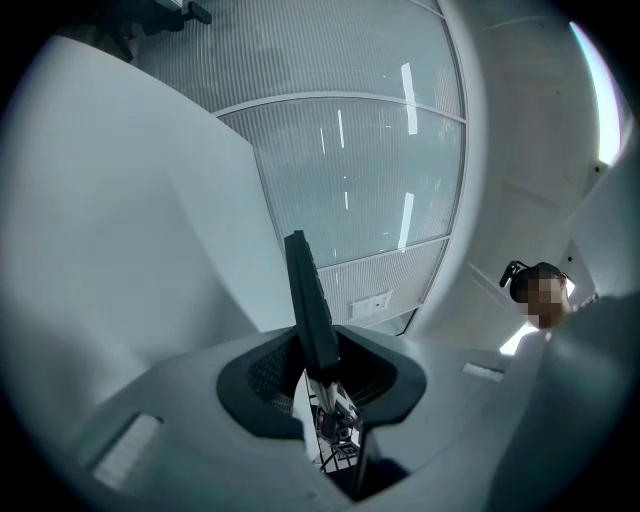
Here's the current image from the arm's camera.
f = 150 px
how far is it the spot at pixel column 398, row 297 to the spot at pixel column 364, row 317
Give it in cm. Estimated: 46.7 cm.
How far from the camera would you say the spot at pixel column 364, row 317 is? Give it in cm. Estimated at 168.0 cm.
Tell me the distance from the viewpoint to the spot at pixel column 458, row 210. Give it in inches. I'd say 45.0 in.
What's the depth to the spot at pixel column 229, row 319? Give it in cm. It's 21.5 cm away.
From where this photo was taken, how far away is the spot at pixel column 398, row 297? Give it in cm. The depth is 162.9 cm.
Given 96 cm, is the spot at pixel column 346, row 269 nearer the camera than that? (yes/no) no
